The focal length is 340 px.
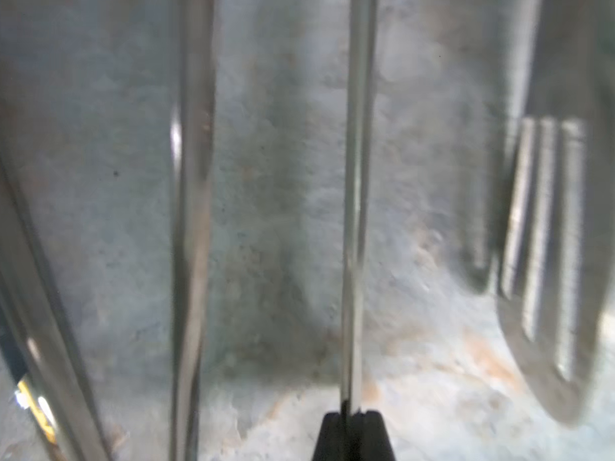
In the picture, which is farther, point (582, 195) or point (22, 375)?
point (22, 375)

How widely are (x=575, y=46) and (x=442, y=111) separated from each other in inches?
1.29

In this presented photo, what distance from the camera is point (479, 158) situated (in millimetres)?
82

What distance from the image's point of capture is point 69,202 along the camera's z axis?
0.09 metres

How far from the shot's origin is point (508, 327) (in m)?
0.10

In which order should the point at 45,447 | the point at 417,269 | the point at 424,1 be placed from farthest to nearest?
the point at 45,447 → the point at 417,269 → the point at 424,1

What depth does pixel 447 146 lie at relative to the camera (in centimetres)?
8.1

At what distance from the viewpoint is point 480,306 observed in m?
0.10

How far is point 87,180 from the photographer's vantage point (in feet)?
0.30

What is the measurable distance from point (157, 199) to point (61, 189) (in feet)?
0.07

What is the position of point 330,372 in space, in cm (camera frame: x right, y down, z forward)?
(0.8, 4.3, 10.7)

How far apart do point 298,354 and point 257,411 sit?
26 mm

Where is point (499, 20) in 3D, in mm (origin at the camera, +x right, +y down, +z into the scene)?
(43, -44, 71)

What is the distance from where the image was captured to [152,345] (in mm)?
107

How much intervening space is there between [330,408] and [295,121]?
0.283 ft

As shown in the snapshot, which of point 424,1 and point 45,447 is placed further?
point 45,447

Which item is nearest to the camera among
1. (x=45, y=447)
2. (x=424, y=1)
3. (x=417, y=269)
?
(x=424, y=1)

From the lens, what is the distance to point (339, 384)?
109 mm

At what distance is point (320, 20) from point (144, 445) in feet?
0.44

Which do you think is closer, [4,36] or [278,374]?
[4,36]

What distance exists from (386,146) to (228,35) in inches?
1.68

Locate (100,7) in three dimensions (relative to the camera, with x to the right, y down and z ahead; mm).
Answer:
(-43, -44, 78)

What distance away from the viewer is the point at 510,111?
0.08m
